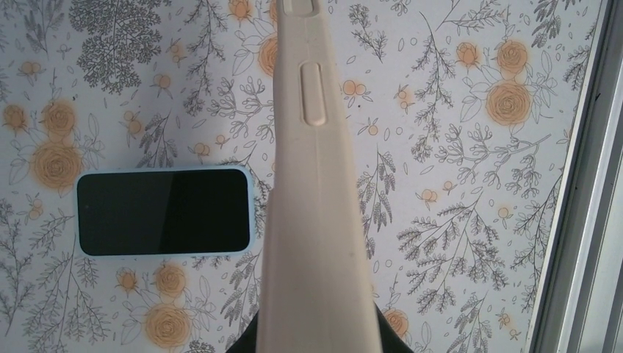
[INFO] gripper opening for the phone: 2.8 inches
[INFO] closer to viewer the beige case vs the phone: the beige case
[INFO] the phone seen at column 161, row 211 distance from the beige case seen at column 330, row 249: 10.2 inches
[INFO] the phone overall length: 5.9 inches
